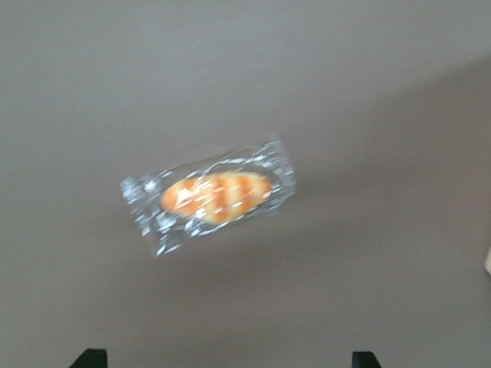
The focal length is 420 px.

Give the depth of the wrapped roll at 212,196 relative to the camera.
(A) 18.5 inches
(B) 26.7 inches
A

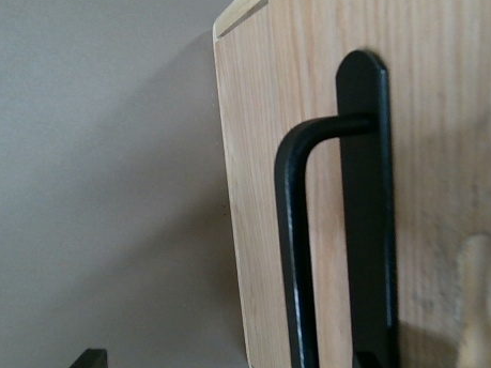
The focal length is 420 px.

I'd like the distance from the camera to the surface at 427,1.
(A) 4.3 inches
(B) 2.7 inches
A

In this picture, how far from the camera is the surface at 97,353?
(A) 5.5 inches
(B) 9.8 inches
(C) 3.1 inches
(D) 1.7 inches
A

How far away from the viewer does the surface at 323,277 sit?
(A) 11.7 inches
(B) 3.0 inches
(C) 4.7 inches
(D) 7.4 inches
D

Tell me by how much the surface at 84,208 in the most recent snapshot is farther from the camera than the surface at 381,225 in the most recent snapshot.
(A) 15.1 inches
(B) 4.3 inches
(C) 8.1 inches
C

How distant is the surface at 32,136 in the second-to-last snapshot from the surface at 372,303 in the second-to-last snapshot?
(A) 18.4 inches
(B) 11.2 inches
A

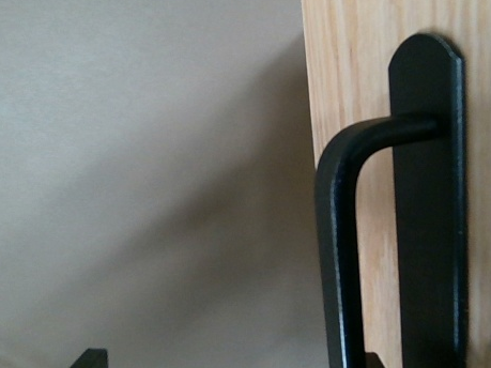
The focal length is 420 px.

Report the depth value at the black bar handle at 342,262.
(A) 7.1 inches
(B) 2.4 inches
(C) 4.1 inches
C

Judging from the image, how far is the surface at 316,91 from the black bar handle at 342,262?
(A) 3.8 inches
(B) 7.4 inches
A

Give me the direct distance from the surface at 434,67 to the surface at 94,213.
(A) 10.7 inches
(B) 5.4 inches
A

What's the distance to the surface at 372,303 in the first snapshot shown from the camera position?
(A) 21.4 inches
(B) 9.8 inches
A

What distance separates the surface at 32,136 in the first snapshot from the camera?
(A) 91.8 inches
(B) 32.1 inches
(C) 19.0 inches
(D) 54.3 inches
C

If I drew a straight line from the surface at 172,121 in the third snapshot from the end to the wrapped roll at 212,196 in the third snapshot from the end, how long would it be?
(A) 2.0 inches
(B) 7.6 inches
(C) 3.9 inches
C

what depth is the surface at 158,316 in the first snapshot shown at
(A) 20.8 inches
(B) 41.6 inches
A

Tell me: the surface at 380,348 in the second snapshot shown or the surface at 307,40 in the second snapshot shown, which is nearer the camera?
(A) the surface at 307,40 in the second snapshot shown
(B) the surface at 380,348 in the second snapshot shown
B

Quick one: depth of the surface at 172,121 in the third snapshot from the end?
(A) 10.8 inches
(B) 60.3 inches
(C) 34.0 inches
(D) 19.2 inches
D

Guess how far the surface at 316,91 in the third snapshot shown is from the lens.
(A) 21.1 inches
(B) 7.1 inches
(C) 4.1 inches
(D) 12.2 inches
B

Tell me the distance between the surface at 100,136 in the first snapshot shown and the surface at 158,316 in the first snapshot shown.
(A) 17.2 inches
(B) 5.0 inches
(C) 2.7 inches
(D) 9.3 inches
D

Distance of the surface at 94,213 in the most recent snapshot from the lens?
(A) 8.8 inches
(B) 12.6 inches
B

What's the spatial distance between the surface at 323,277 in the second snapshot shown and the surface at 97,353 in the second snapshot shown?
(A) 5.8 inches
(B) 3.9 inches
B

